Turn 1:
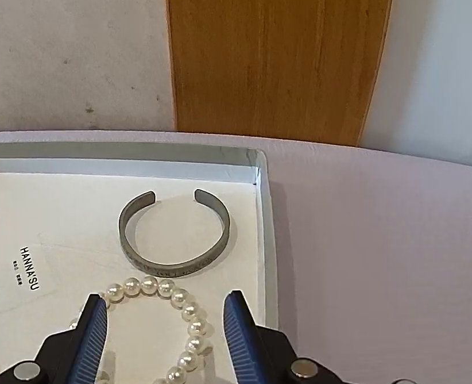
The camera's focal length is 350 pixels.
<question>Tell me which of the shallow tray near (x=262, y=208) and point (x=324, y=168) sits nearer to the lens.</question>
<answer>the shallow tray near (x=262, y=208)</answer>
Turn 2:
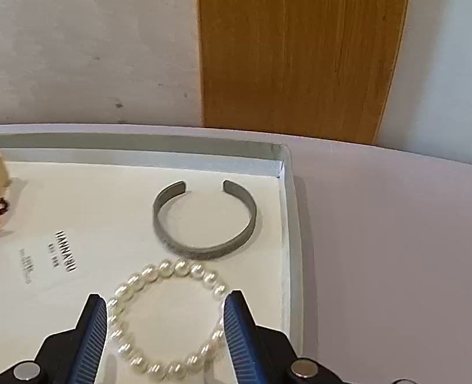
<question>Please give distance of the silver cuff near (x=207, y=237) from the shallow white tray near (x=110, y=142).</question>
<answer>~4.4 inches</answer>
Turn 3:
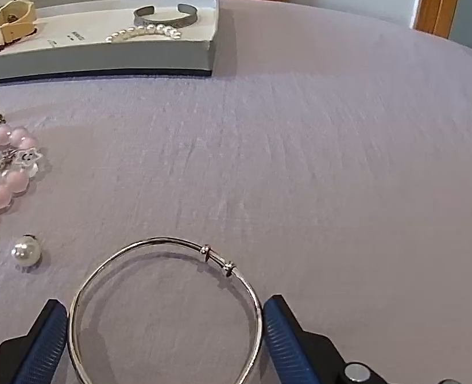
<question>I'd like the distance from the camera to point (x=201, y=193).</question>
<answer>~6.8 inches</answer>
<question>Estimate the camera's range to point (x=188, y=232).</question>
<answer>~6.1 inches</answer>
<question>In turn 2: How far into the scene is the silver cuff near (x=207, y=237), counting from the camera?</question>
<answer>~8.7 inches</answer>
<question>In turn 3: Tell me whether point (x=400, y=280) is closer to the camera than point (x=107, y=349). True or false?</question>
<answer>false</answer>
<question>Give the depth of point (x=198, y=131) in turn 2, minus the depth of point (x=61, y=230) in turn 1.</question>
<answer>4.1 inches</answer>
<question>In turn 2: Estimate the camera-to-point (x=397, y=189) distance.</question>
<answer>~10.7 inches</answer>
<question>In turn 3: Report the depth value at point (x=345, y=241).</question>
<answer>~6.2 inches</answer>
